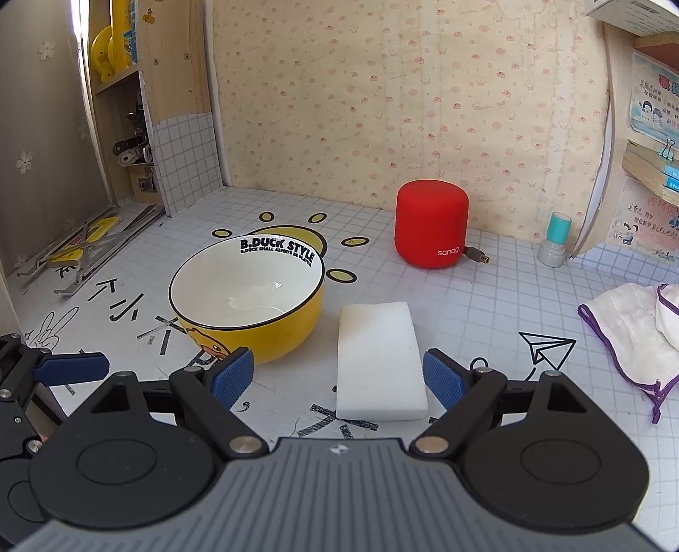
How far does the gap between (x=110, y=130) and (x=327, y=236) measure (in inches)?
20.49

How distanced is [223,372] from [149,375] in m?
0.175

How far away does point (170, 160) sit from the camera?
1.422 ft

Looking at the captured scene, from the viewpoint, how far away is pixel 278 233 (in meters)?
0.407

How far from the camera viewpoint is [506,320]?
10.48 inches

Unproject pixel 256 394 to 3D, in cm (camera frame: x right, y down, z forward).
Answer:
(-6.1, 8.5, 21.4)

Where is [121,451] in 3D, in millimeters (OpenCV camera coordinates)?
(-43, 34, 44)

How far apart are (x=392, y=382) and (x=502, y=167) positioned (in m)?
0.304

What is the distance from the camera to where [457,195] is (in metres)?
0.301

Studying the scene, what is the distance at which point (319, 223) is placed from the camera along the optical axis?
42.8cm

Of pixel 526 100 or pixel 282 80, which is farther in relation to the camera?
pixel 282 80

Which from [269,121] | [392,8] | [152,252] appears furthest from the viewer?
[269,121]

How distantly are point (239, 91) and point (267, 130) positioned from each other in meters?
0.087

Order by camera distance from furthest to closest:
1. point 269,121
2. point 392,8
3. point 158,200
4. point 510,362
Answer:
1. point 158,200
2. point 269,121
3. point 392,8
4. point 510,362

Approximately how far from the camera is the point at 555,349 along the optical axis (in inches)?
9.08

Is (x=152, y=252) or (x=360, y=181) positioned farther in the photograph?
(x=360, y=181)

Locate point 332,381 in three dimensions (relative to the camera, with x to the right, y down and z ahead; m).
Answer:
(-0.006, 0.076, 0.224)

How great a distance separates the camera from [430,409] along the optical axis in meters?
0.201

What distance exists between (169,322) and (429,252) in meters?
0.269

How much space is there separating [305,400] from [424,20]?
1.356 feet

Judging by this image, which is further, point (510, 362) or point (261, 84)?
point (261, 84)

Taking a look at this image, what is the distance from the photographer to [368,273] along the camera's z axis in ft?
1.090

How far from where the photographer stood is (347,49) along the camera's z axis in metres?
0.333
